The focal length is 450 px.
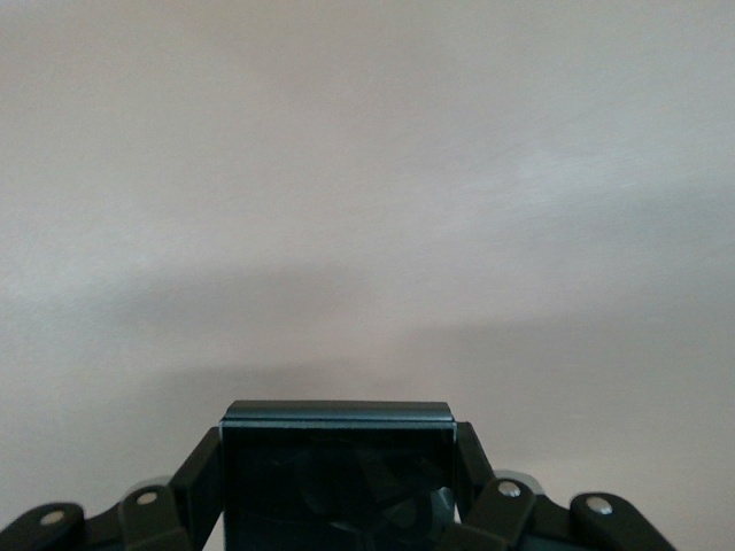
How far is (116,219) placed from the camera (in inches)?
9.98

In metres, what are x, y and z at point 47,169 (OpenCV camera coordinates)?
(-0.184, -0.062, 0.251)

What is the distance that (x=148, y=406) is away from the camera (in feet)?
0.859

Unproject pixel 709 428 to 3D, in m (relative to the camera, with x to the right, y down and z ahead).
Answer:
(0.205, 0.092, 0.267)

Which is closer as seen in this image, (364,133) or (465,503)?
(465,503)

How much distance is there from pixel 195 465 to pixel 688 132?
299 mm

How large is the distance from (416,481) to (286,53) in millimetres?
227

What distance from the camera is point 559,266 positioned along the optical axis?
25.9 centimetres

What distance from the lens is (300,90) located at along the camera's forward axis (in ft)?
0.817

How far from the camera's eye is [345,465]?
0.443ft

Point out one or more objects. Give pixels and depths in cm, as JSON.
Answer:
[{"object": "phone", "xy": [335, 473], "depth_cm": 13.5}]

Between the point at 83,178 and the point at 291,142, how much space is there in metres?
0.121

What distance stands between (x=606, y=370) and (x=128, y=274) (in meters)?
0.287

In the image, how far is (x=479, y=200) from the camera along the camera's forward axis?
0.837 feet

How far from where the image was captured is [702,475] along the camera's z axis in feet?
0.882

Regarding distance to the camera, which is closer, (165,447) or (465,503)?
(465,503)

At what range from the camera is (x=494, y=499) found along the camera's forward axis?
4.13 inches
